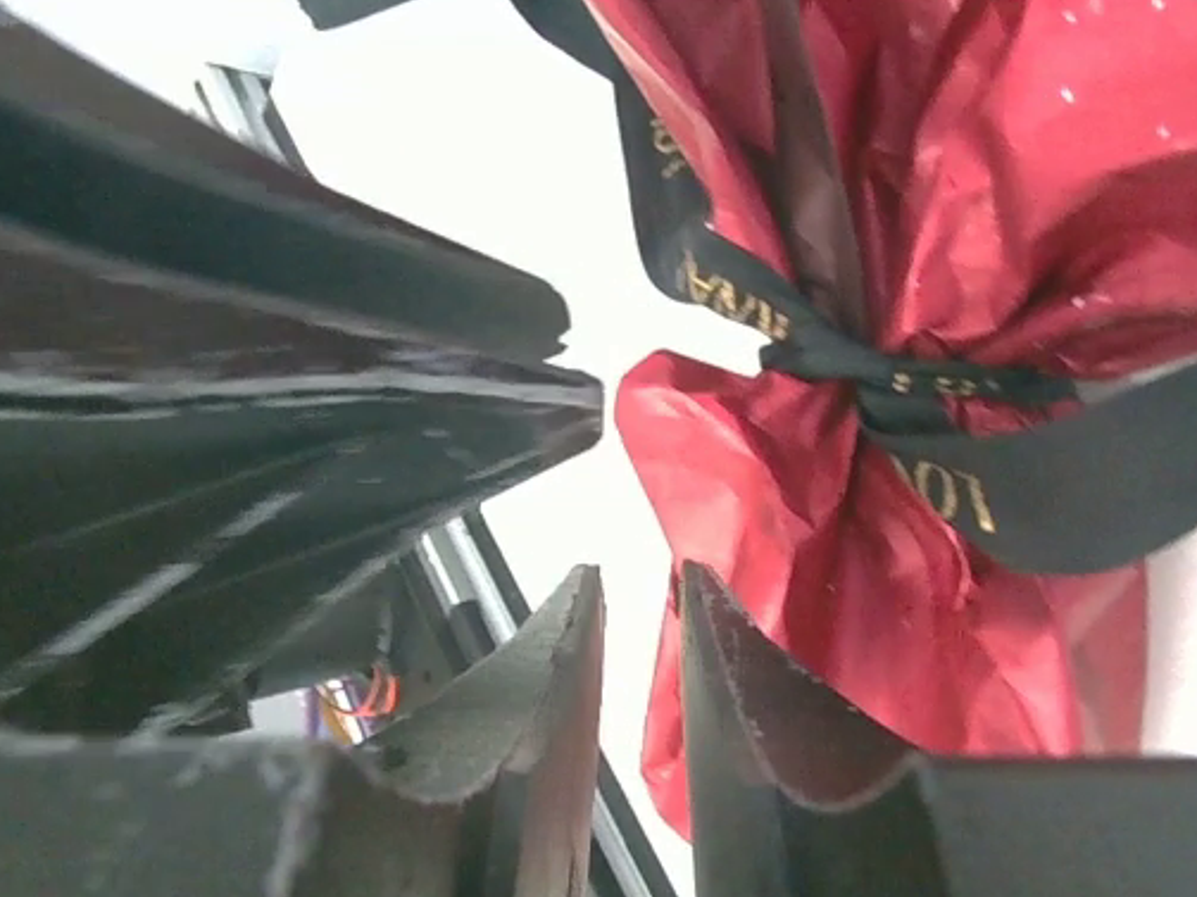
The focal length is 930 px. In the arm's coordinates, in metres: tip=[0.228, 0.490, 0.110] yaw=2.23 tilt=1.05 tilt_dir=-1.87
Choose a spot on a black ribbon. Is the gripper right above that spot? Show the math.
Black ribbon: pixel (1083, 493)
Spot straight below the gripper: (641, 579)
Offset right in the image ≈ 0.050 m
Offset up in the image ≈ 0.014 m
Image right, in the arm's axes = (cos(yaw), sin(yaw)) = (cos(2.23), sin(2.23)) = (-0.612, 0.790)
Image up, in the arm's axes = (-sin(yaw), cos(yaw)) = (-0.790, -0.612)
Move = offset right × image right + offset up × image up = 0.050 × (-0.612, 0.790) + 0.014 × (-0.790, -0.612) = (-0.042, 0.031) m
Goal = tip + move = (0.228, 0.490) + (-0.042, 0.031) = (0.186, 0.521) m
Distance to move = √((-0.042)² + 0.031²) = 0.052 m
Lined up (within 0.02 m)? 0.052 ≥ 0.02, so no
